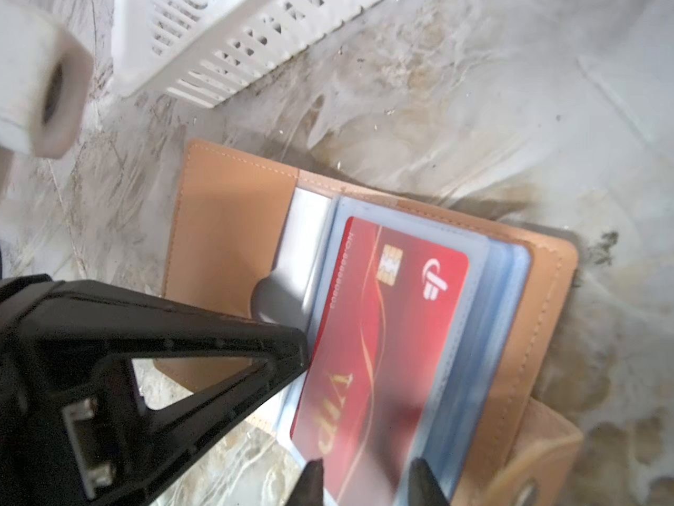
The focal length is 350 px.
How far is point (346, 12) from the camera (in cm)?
13.7
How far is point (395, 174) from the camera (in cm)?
12.8
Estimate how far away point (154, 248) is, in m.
0.22
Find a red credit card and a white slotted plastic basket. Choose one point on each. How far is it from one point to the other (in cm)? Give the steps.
Red credit card: pixel (399, 276), depth ~ 10.7 cm
White slotted plastic basket: pixel (210, 23), depth ~ 12.6 cm
Difference in the image plane ~ 10.6 cm
Depth difference = 12.6 - 10.7 = 1.9 cm
Distance = sqrt(difference in the image plane**2 + depth difference**2) = sqrt(10.6**2 + 1.9**2) = 10.8 cm
